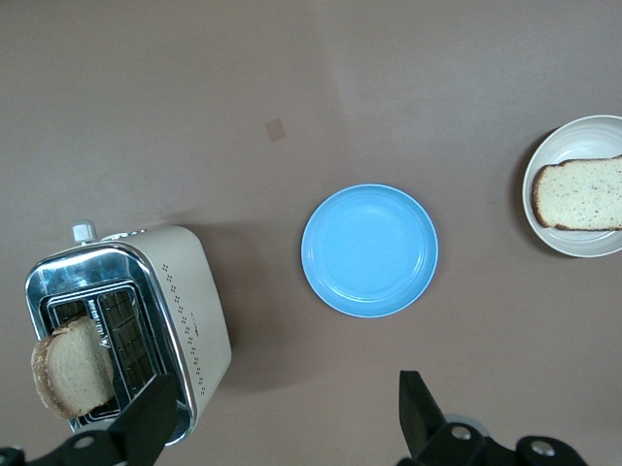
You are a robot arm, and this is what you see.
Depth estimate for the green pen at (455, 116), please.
I can't spot any green pen.
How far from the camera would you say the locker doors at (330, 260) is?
I don't see the locker doors anywhere in the frame.
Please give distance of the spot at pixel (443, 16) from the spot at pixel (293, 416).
About 65 centimetres.
